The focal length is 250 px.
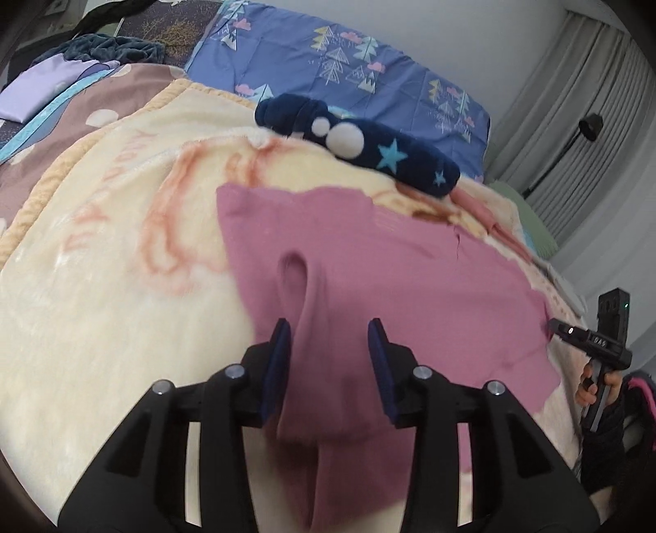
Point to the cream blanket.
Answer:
(103,287)

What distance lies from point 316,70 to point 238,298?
1.00 meters

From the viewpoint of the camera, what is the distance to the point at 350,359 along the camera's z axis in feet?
0.47

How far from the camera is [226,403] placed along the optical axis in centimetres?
6.1

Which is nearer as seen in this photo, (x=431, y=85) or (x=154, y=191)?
(x=154, y=191)

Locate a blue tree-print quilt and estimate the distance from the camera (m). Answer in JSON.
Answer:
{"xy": [328, 53], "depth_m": 0.770}

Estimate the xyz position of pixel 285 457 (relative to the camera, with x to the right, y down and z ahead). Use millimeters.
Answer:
(-21, 100, 97)

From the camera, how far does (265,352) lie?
0.298 feet

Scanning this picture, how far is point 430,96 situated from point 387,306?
3.948ft

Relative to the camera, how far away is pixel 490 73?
3.263ft

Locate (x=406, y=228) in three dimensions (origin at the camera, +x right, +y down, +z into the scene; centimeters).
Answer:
(9.3, -3.7, 28.6)

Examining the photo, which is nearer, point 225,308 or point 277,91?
point 225,308

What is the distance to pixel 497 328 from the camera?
21.2 centimetres

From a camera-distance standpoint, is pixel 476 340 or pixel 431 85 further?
pixel 431 85

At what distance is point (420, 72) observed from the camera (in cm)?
89.1

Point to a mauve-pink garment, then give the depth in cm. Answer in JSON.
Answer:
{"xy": [410, 279], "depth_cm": 21.6}

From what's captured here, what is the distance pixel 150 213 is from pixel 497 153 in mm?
1879

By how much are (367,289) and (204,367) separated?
12.6cm

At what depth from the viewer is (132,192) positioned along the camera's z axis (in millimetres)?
170

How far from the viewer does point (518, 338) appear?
0.688 feet
